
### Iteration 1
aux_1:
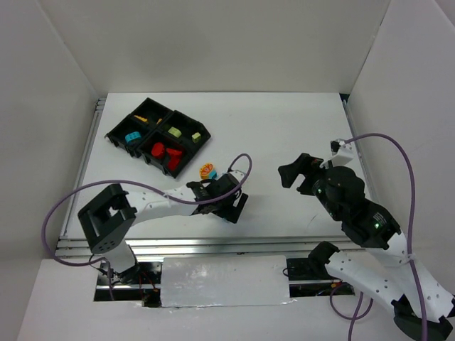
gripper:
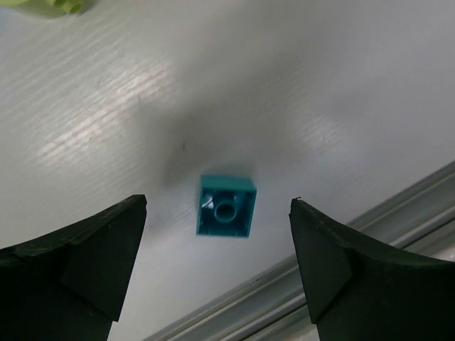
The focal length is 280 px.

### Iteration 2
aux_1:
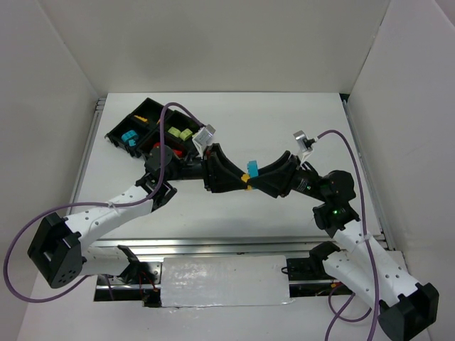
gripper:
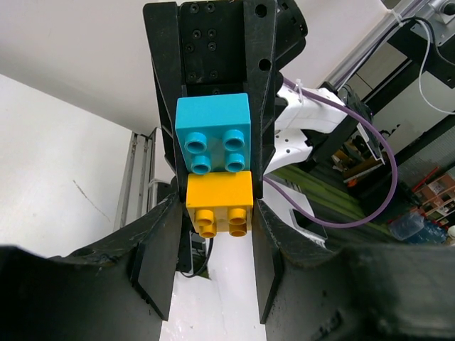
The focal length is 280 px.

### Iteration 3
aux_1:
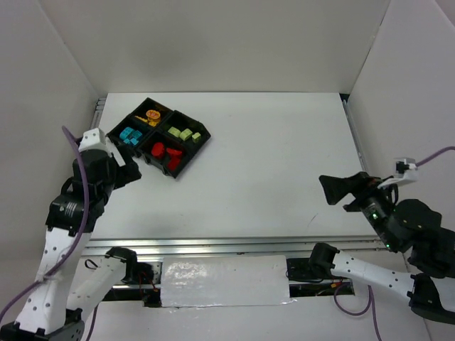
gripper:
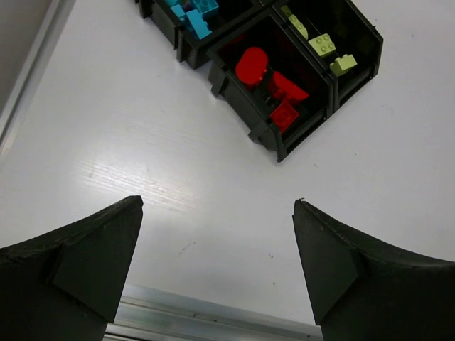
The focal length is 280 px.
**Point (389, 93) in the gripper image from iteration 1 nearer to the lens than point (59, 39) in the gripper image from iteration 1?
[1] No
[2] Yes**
[1]

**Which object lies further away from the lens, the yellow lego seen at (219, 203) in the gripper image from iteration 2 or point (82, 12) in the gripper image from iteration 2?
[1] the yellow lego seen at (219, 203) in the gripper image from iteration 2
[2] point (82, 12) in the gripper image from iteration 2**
[2]

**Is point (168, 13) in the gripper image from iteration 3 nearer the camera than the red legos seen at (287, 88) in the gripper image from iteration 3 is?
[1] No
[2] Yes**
[2]

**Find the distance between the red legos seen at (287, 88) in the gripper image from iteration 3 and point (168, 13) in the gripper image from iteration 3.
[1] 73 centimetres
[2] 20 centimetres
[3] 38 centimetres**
[2]

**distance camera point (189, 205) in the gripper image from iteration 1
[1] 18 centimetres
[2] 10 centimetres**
[1]

